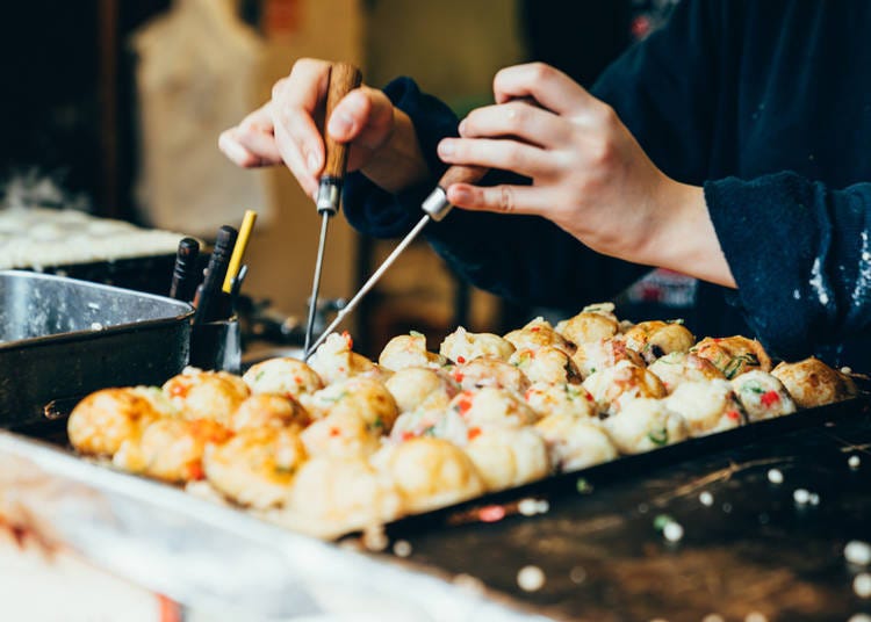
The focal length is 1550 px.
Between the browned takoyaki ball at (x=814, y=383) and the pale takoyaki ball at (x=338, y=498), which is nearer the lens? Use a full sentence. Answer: Between the pale takoyaki ball at (x=338, y=498) and the browned takoyaki ball at (x=814, y=383), the one closer to the camera is the pale takoyaki ball.
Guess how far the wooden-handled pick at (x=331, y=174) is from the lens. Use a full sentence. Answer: The wooden-handled pick at (x=331, y=174) has a depth from the camera of 32.0 inches.
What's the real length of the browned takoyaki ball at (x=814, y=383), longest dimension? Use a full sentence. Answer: The longest side of the browned takoyaki ball at (x=814, y=383) is approximately 1.7 inches.
